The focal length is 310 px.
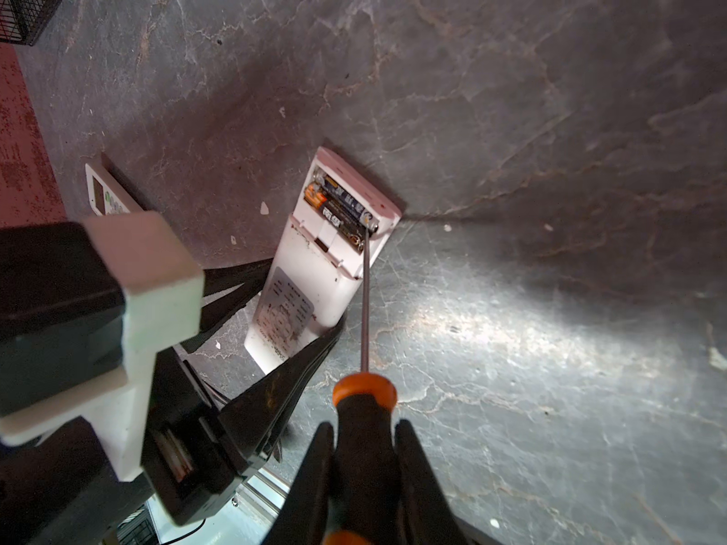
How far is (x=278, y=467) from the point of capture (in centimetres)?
28.9

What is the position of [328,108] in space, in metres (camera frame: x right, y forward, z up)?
(-0.018, 0.154, 0.078)

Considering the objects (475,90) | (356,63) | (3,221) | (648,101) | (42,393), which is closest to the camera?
(42,393)

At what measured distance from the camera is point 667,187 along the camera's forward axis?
9.4 centimetres

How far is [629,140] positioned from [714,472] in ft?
0.357

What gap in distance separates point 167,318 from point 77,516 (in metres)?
0.100

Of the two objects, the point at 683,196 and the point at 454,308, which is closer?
the point at 683,196

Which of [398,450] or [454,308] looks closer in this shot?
[398,450]

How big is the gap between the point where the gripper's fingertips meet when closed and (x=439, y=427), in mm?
91

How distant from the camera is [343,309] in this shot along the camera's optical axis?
6.77 inches

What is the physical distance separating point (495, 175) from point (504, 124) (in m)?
0.017

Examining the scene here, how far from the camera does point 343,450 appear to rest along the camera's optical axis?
0.079 m

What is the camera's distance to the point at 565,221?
0.366ft

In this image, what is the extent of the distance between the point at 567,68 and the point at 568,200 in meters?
0.040

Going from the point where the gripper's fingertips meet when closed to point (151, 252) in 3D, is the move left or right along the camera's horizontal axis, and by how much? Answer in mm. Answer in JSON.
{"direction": "left", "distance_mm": 53}

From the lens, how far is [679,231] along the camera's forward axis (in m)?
0.096

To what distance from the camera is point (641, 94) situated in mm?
92

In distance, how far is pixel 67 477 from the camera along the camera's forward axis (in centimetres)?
11.7

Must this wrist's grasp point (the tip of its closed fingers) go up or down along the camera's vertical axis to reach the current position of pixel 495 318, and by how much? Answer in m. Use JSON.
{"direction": "up", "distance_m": 0.030}

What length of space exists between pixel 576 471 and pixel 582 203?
0.106m

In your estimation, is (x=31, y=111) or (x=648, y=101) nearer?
(x=648, y=101)

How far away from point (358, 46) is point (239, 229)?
14.2cm

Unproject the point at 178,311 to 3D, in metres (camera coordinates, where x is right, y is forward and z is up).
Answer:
(-0.051, 0.084, -0.010)

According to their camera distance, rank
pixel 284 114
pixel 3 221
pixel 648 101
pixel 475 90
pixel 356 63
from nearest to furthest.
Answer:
pixel 648 101 → pixel 475 90 → pixel 356 63 → pixel 284 114 → pixel 3 221

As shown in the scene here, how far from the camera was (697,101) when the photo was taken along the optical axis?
3.39 inches

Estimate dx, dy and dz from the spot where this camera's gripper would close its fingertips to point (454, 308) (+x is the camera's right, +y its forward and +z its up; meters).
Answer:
(0.045, 0.050, 0.032)

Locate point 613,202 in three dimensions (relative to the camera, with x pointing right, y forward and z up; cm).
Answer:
(8.3, 10.2, 2.2)
